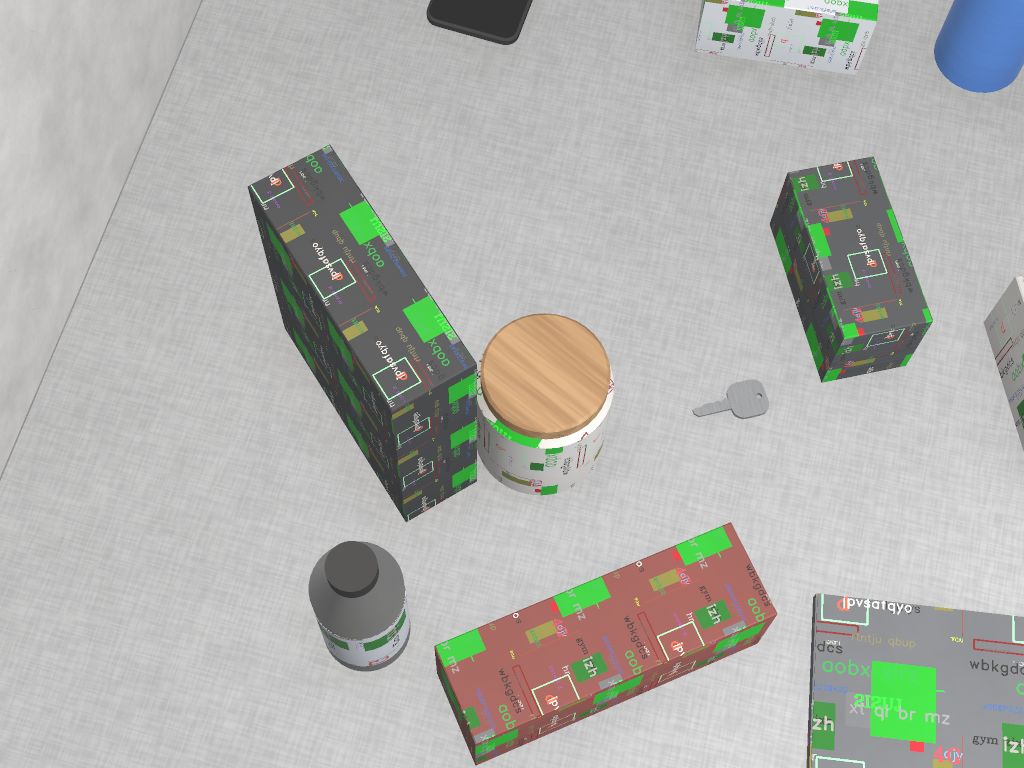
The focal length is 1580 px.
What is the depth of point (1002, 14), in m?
1.111
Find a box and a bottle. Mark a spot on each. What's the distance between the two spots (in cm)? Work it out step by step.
Box: at (603, 642), depth: about 94.7 cm
Bottle: at (360, 605), depth: about 91.0 cm
Difference in the image plane: about 14.4 cm
Depth difference = 94.7 - 91.0 = 3.7 cm
Straight-line distance = sqrt(difference in the image plane^2 + depth difference^2) = sqrt(14.4^2 + 3.7^2) = 14.9 cm
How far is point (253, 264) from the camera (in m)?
1.126
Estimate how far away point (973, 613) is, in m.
1.025
